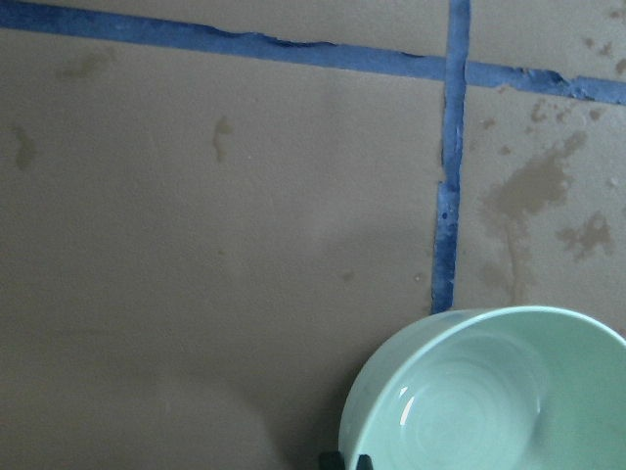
[request] What's the z-distance of pixel (609, 369) from the camera? Use cm. Number only.
[reply] 17.2
[request] What's the z-distance of pixel (8, 349) from the camera? Use cm. Number only.
[reply] 16.2
[request] What's the z-distance of pixel (340, 416) from the camera? Use cm. Number only.
[reply] 18.6
[request] What's the z-distance of pixel (444, 62) from the camera? Use cm. Number only.
[reply] 18.9
[request] What's the z-distance of pixel (33, 337) from the camera? Use cm. Number only.
[reply] 16.3
[request] What's the z-distance of pixel (339, 331) from the camera? Use cm. Number only.
[reply] 18.5
[request] What's the length of the vector from pixel (340, 416) to pixel (444, 62)? Use cm. Number only.
[reply] 15.2
[request] Say the depth of pixel (487, 421). Use cm. Number only.
[reply] 19.2
